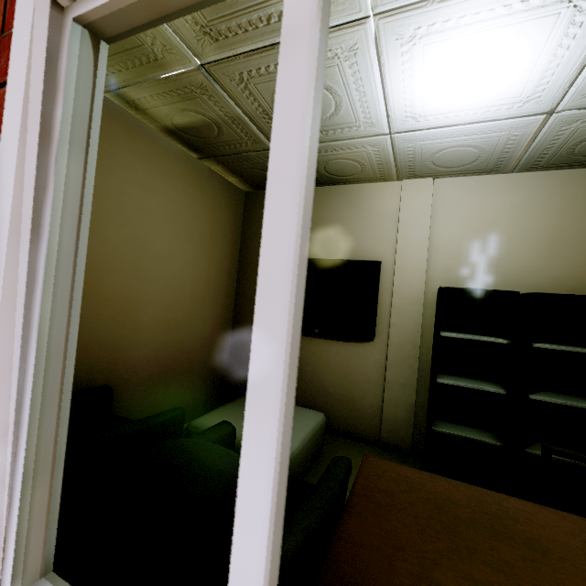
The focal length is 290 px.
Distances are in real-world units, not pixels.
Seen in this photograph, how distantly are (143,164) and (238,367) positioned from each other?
8.12 feet

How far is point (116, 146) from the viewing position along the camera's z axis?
2240 millimetres

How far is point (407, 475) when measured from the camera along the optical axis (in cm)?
116

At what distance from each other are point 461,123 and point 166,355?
312 cm

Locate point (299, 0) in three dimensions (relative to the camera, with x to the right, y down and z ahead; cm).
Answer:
(1, -38, 39)

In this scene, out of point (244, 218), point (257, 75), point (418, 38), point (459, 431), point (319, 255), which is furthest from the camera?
point (244, 218)

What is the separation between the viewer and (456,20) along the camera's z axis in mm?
1350

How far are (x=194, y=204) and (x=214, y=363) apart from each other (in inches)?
72.9

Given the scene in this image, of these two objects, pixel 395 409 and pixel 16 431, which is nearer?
pixel 16 431

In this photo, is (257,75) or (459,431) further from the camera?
(459,431)

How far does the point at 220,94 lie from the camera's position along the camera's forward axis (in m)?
2.01

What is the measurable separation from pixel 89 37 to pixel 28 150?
278 mm

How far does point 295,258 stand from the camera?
0.37 meters

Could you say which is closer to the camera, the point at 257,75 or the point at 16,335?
the point at 16,335

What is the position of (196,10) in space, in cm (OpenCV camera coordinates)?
(-19, -55, 57)

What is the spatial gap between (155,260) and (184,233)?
0.46 m

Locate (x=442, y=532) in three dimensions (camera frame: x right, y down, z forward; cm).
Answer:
(45, 72, 88)

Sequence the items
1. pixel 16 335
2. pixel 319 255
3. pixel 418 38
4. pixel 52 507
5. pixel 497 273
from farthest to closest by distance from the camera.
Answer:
pixel 319 255
pixel 497 273
pixel 418 38
pixel 52 507
pixel 16 335

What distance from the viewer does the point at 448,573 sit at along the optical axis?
74 centimetres

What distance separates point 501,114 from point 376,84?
0.89 meters

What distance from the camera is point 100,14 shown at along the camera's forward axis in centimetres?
57

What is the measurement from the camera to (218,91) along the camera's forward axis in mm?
1973

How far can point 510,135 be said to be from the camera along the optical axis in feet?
7.10
